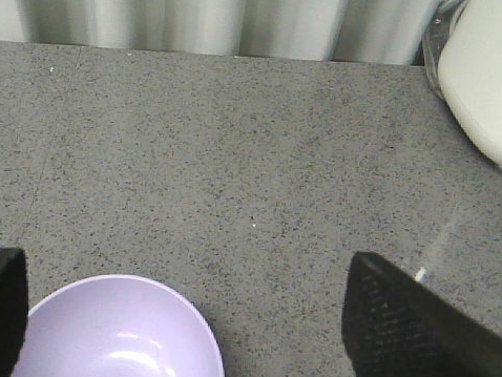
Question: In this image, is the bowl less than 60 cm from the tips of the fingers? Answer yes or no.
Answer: Yes.

